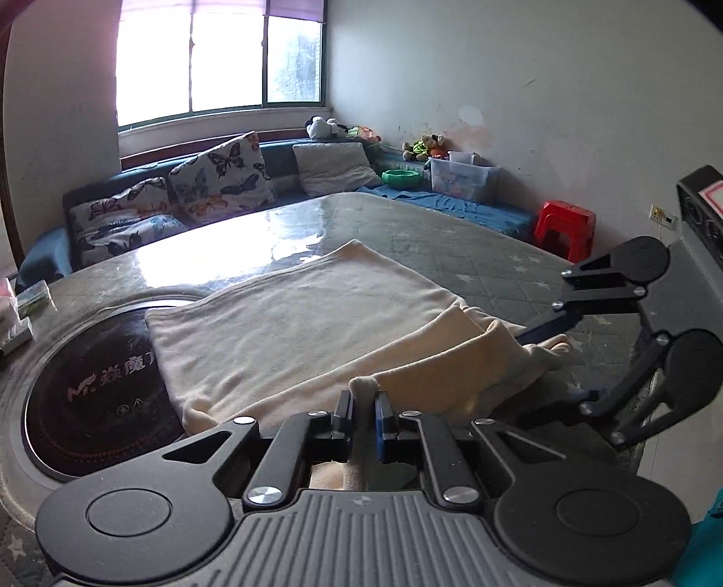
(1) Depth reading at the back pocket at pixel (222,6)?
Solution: I don't see a back pocket.
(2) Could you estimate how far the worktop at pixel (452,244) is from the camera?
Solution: Looks like 0.505m.
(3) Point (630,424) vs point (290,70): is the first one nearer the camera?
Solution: yes
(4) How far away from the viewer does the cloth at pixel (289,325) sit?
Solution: That's 0.304m.
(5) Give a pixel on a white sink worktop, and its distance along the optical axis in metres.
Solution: I can't find the white sink worktop in this picture.
